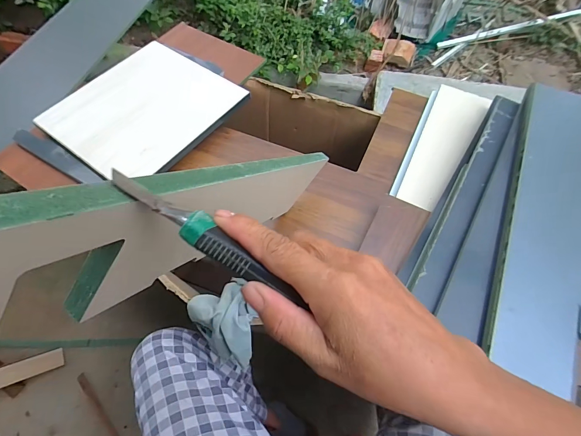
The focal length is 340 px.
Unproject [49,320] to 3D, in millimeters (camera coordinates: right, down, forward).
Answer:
(-705, 299, 1002)

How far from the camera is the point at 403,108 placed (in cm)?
67.6

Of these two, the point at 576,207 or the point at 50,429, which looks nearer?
the point at 576,207

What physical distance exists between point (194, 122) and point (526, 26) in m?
1.936

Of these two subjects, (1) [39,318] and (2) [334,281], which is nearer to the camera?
(2) [334,281]

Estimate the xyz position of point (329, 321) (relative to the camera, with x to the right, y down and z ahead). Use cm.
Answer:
(1.8, 4.8, 15.7)

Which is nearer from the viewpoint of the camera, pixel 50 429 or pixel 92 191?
pixel 92 191

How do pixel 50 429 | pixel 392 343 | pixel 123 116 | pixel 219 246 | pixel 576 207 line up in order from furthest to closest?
1. pixel 50 429
2. pixel 123 116
3. pixel 576 207
4. pixel 219 246
5. pixel 392 343

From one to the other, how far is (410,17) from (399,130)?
1.416m

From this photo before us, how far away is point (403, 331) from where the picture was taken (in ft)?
0.510

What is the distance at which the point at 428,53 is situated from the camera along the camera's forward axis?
173.4cm

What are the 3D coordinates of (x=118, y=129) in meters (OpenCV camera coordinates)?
(-0.322, -0.166, 0.636)

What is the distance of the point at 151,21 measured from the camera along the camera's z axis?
1.607m

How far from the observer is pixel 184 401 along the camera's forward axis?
1.690 ft

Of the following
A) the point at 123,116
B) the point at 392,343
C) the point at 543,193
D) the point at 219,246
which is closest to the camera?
the point at 392,343

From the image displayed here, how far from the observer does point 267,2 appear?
1474 millimetres

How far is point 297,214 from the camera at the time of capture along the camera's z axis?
577 mm

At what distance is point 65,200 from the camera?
14.7cm

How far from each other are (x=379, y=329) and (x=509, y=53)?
2.061 m

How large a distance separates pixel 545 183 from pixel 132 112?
30.29 inches

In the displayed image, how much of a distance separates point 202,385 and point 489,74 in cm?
187.1

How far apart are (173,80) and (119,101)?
11.4cm

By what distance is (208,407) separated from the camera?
52.1 centimetres
